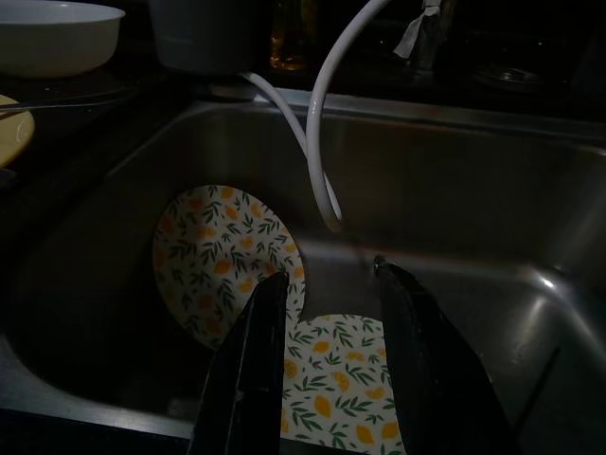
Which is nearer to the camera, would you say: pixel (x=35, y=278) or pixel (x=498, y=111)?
pixel (x=35, y=278)

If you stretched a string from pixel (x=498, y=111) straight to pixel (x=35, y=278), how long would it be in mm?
443

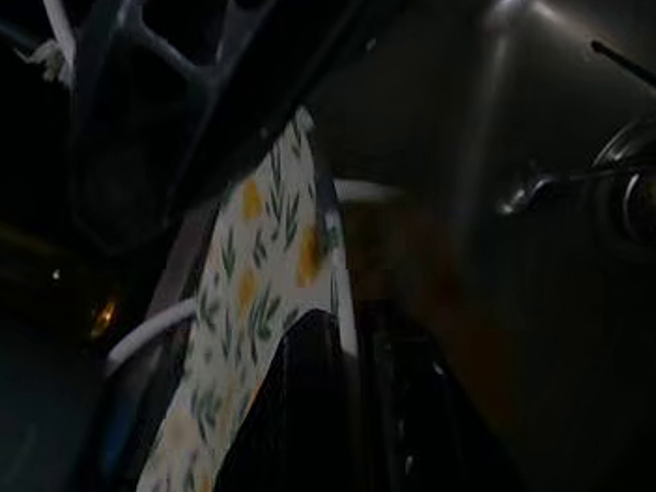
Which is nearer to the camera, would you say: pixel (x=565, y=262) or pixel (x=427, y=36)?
pixel (x=565, y=262)

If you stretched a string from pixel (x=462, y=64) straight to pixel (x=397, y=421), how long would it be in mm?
520

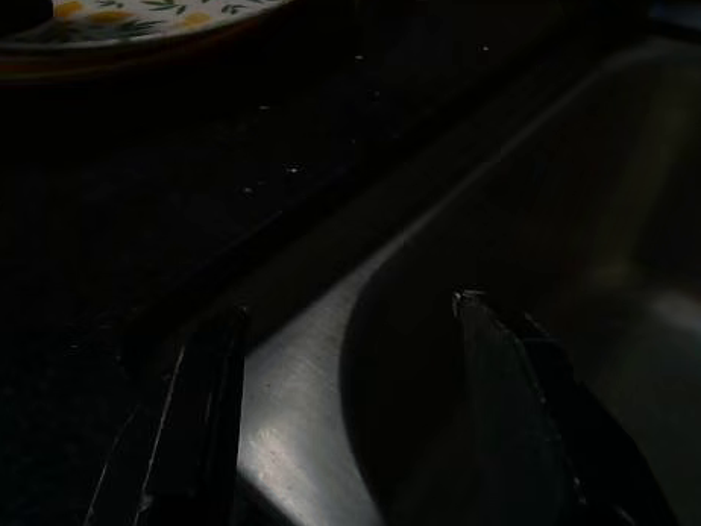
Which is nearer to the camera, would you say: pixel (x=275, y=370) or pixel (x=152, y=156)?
pixel (x=275, y=370)

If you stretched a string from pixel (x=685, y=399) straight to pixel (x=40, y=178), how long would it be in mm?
367

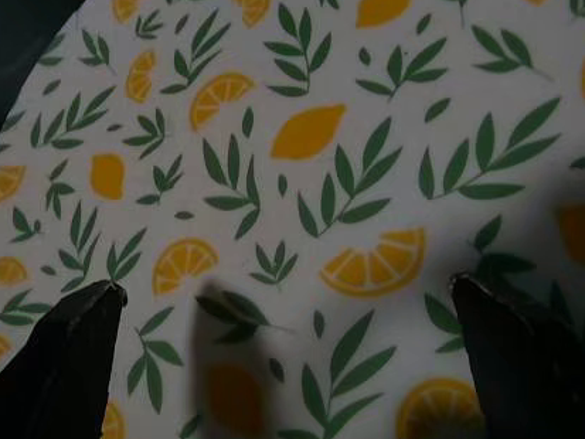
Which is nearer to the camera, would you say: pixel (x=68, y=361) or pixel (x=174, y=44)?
pixel (x=68, y=361)

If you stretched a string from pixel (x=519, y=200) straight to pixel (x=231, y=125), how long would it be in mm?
76

